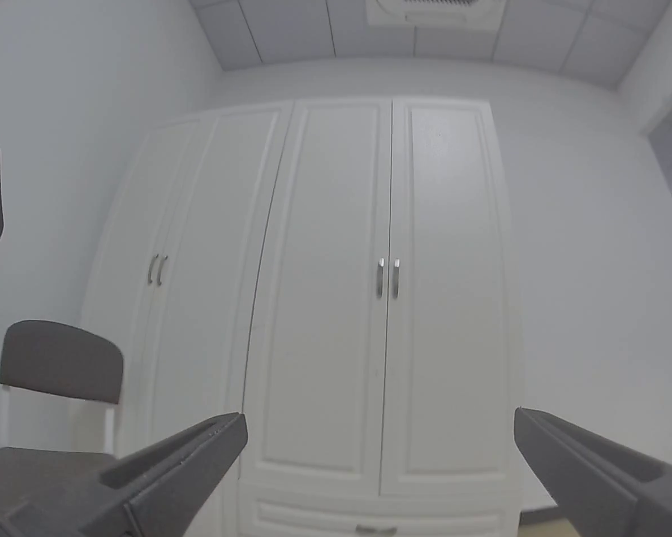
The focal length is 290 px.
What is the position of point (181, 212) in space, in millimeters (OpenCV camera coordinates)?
(-582, -206, 1038)

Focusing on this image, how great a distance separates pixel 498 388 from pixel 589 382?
0.895 meters

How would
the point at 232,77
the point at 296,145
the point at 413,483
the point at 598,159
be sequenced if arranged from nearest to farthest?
the point at 413,483, the point at 296,145, the point at 598,159, the point at 232,77

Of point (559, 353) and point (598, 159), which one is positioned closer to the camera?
point (559, 353)

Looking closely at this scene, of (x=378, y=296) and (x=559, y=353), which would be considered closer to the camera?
(x=378, y=296)

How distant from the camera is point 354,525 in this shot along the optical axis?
63.0 cm

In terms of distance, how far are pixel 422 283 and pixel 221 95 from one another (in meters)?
2.222

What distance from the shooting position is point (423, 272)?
32.51 inches

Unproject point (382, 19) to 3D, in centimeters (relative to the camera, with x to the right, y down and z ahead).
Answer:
(26.8, -172.4, 163.7)

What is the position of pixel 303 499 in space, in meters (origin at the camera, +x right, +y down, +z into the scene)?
(-0.105, 0.628, 0.675)

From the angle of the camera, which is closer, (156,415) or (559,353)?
(156,415)

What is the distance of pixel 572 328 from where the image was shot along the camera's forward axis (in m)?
1.156

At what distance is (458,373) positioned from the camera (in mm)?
723

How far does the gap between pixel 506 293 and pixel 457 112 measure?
72.0 centimetres

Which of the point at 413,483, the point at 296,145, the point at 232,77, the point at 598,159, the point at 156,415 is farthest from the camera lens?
the point at 232,77

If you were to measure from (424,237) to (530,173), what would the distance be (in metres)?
1.157

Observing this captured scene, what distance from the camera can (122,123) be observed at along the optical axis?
132.1 centimetres

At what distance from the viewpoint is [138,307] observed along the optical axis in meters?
0.946

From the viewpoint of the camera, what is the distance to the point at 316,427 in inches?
29.22

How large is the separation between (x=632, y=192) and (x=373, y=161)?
6.031ft

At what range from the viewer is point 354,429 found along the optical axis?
2.378ft

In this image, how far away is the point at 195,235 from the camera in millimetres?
993

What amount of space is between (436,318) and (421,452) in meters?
0.369
